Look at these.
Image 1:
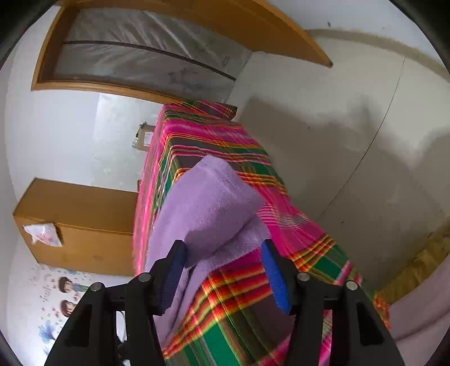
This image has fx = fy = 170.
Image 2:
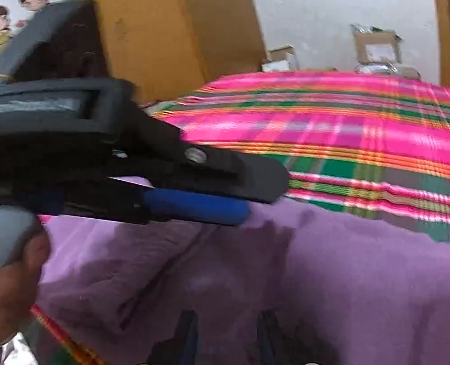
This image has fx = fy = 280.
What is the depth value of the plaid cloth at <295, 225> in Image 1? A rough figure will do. 10 in
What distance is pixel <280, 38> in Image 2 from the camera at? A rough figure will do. 56 in
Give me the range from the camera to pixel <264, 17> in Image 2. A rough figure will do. 55 in
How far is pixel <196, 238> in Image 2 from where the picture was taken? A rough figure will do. 8 in
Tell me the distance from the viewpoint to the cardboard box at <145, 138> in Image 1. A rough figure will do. 49 in
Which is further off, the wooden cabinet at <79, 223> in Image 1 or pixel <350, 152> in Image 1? The wooden cabinet at <79, 223> in Image 1
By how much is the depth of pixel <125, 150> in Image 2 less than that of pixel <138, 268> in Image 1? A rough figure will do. 19 in
